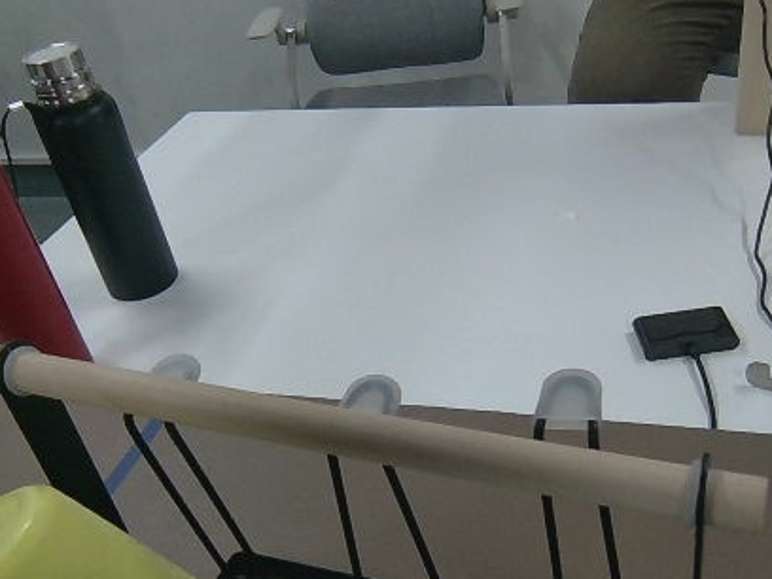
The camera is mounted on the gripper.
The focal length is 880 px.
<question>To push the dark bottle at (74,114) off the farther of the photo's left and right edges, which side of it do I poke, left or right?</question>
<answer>left</answer>
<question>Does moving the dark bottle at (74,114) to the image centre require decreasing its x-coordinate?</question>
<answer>no</answer>
